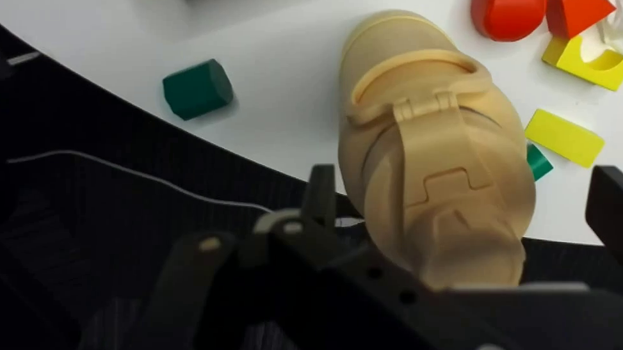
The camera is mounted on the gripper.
**Which way should I slide the picture under the crop box to centre the red block at column 579, row 6, left or right?**
Left.

**If pixels are streamed from the bottom row upward, does the red block at column 579, row 6 arrive after the yellow block at column 554, row 132?**
Yes.

